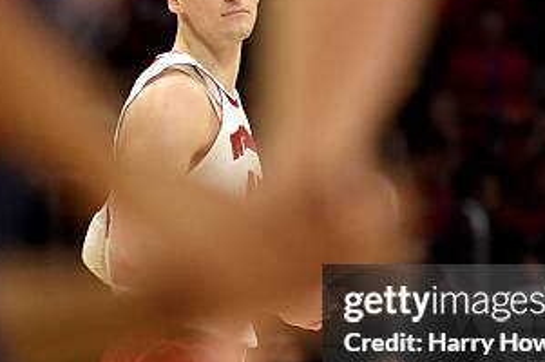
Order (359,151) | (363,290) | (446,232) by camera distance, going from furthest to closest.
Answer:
(446,232) > (363,290) > (359,151)

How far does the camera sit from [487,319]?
7.95 metres

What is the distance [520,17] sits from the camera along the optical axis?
1626 centimetres

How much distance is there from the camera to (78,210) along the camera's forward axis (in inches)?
145

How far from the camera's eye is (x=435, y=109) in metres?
15.9

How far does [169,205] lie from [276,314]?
0.88 ft

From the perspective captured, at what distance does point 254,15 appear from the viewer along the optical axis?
894 centimetres

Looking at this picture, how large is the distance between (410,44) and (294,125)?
31cm

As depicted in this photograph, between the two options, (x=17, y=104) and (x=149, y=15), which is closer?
(x=17, y=104)

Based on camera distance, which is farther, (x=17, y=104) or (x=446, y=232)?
(x=446, y=232)

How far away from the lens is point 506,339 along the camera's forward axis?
8.11m

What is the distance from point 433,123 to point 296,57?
1291 cm

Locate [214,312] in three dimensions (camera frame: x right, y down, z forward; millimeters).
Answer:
(-37, 84, 2824)

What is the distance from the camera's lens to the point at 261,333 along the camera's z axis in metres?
4.98

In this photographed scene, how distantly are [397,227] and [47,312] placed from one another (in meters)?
0.45

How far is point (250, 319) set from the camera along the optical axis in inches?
117

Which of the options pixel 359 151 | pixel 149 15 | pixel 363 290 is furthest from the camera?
pixel 149 15

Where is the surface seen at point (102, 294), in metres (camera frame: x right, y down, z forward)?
(-0.12, 0.08, 3.10)

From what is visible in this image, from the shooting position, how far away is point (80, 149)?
2.81 meters

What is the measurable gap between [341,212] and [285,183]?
0.18 feet

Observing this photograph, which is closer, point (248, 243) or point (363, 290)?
point (248, 243)

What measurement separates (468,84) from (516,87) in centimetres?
57

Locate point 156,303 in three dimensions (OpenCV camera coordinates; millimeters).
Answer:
(-76, 81, 2907)
